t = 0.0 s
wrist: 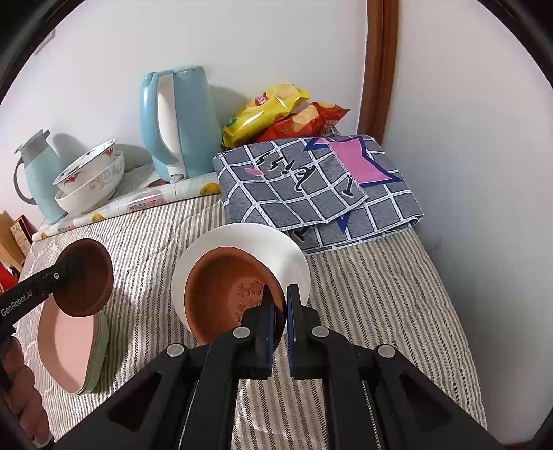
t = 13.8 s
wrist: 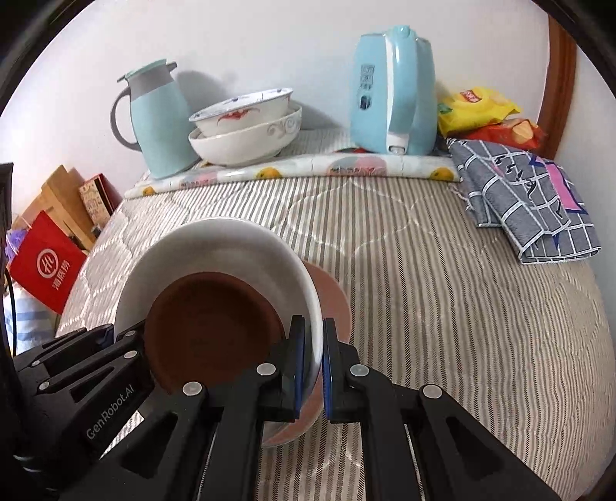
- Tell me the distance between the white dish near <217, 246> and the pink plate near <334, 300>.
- Estimated: 8.7 cm.
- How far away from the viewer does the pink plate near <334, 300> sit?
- 16.3 cm.
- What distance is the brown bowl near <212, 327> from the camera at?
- The brown bowl near <212, 327> sits about 12.2 cm away.
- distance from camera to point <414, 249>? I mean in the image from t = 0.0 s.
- It's about 26.1 cm away.
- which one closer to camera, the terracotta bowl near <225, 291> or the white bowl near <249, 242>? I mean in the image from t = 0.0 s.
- The terracotta bowl, it seems.
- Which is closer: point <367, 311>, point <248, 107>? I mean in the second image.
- Looks like point <367, 311>.
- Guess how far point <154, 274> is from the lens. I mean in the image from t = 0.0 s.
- Around 24.3 cm.
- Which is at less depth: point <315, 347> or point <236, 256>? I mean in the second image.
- Point <315, 347> is nearer.
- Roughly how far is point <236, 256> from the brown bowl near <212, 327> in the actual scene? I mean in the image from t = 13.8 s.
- They're about 4.4 cm apart.
